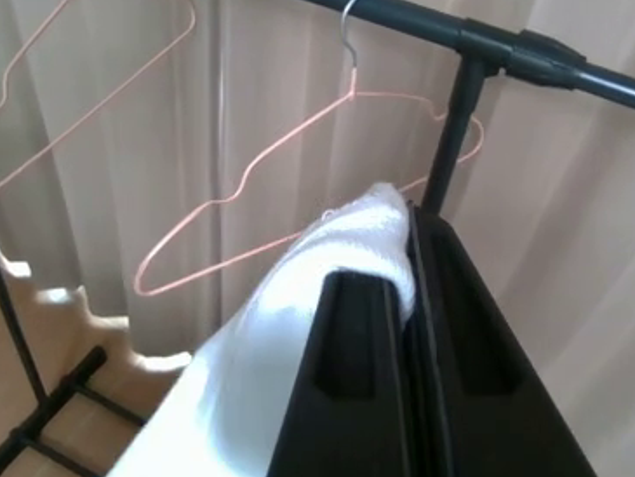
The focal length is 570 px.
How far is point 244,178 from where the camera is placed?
3.180 ft

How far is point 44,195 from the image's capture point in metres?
1.42

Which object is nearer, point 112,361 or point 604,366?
point 604,366

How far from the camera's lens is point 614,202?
73.2 cm

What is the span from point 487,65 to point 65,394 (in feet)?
4.68

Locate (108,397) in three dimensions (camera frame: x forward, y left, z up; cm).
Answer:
(152.5, 54.8, -41.8)

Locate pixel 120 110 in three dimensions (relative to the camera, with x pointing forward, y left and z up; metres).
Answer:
(1.035, 0.348, 0.227)

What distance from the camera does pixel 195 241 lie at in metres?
1.19

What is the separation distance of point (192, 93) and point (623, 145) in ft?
2.10

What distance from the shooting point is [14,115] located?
1238mm

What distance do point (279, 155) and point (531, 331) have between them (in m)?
0.52

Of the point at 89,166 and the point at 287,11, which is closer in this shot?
the point at 287,11

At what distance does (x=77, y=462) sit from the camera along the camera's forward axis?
54.80 inches

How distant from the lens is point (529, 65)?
391mm

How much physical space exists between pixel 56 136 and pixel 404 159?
74.6 centimetres

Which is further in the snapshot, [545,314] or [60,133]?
[60,133]

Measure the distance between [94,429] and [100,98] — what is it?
2.818 feet

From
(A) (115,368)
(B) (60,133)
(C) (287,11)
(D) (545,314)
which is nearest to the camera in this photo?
(C) (287,11)

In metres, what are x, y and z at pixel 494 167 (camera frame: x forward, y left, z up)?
(0.748, -0.234, 0.094)

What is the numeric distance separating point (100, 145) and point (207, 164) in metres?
0.28

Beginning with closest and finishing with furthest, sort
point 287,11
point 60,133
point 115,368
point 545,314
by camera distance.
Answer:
point 287,11 < point 545,314 < point 60,133 < point 115,368

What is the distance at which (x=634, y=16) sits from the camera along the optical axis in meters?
0.59

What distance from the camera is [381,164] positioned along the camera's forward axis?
33.95 inches
